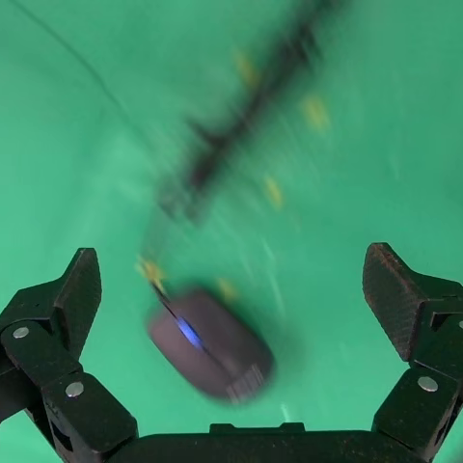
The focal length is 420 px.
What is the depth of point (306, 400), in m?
0.370
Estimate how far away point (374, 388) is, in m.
0.384
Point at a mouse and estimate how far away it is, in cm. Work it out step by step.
Location: (212, 341)
Opposite edges: (180, 373), (234, 313)
Size in pixels = sqrt((234 - 180)^2 + (373 - 313)^2) = 81 px
Real size ≈ 6.3 cm
Depth = focal length * real size / size in pixels = 420 * 6.3 / 81 = 32.7 cm
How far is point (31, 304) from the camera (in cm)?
11.1
